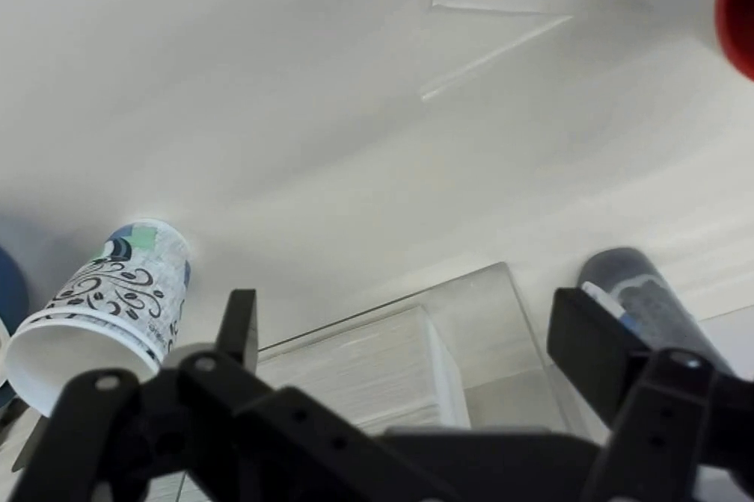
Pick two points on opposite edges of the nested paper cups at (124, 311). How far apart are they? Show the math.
Real span ≈ 13.5 cm
Edges: (30, 405), (189, 249)
Span in pixels = √((189 - 30)² + (405 - 249)²) = 223 px
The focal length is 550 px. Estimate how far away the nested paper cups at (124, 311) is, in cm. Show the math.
Depth = focal length × real span / span in pixels = 550 × 13.5 / 223 = 33.3 cm
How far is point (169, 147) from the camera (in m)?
0.35
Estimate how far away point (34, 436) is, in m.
0.40
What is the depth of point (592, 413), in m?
0.40
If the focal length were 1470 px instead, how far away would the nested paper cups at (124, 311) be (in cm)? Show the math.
Depth = focal length × real span / span in pixels = 1470 × 13.5 / 223 = 89.0 cm
